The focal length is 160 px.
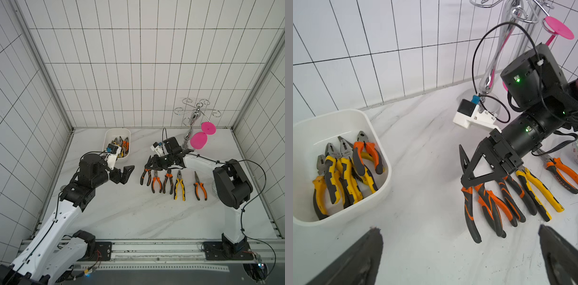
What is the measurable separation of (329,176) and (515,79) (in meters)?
0.366

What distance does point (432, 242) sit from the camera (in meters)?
0.311

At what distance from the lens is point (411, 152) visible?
17.07 inches

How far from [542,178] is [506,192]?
0.132m

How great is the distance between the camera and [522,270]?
28.2cm

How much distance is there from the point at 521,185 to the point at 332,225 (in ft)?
1.311

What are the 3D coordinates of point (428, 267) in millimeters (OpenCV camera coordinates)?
(-12, 208, 288)

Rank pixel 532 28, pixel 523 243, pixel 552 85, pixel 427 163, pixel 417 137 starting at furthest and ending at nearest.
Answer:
pixel 532 28
pixel 417 137
pixel 427 163
pixel 523 243
pixel 552 85

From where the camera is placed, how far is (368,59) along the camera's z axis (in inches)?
18.76

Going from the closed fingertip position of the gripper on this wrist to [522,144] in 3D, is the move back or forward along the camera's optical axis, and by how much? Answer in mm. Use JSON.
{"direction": "forward", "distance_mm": 120}

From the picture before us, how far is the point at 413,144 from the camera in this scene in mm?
448

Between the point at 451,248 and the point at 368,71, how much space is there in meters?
0.485

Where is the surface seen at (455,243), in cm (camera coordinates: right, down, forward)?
(4.0, 18.5, 30.9)

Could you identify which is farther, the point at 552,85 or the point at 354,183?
the point at 354,183

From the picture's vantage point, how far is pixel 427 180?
0.386m

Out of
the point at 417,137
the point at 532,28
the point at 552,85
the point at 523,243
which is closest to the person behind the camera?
the point at 552,85

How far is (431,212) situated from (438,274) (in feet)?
0.328

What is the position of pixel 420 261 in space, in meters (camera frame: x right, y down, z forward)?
(-0.025, 0.201, 0.293)

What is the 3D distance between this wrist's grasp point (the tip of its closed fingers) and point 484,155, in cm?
15.9

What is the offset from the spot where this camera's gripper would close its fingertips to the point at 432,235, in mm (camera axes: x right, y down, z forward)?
(-17, 121, 223)

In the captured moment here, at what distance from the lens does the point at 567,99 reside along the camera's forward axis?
173 millimetres

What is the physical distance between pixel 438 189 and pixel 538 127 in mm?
246

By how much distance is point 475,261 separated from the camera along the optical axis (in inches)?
11.48

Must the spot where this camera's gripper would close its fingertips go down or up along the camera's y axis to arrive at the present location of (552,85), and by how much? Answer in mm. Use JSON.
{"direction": "up", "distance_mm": 114}

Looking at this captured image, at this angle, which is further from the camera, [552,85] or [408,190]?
[408,190]

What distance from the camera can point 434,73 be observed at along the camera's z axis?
0.612 m

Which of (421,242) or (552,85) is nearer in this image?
(552,85)
